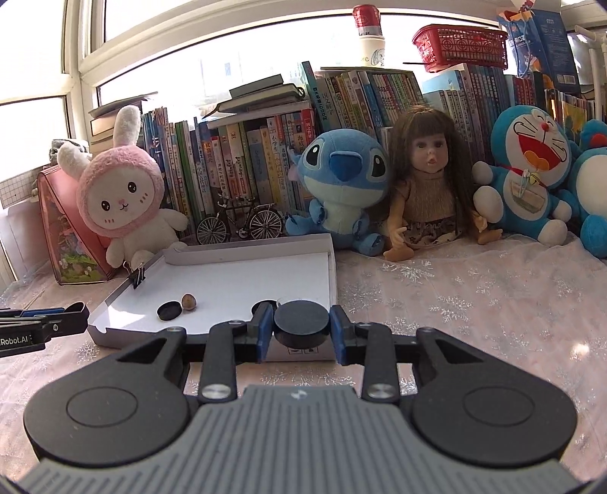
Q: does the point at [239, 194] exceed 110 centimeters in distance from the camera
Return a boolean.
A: false
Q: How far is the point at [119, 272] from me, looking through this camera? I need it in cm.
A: 47.3
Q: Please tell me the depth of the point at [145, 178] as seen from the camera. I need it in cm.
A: 41.2
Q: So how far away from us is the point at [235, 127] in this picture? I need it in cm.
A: 51.3
